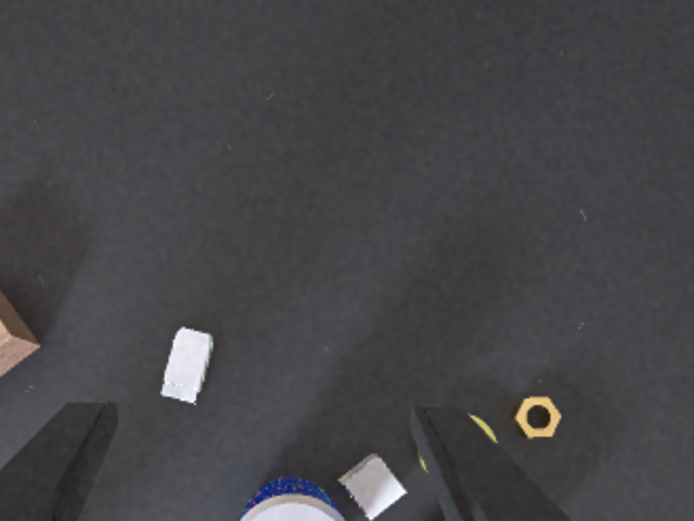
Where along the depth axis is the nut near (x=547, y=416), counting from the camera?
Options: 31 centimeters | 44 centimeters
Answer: 44 centimeters
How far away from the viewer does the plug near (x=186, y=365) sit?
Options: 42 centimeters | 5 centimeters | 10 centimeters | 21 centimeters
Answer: 42 centimeters
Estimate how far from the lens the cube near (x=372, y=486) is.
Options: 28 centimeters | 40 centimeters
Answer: 40 centimeters
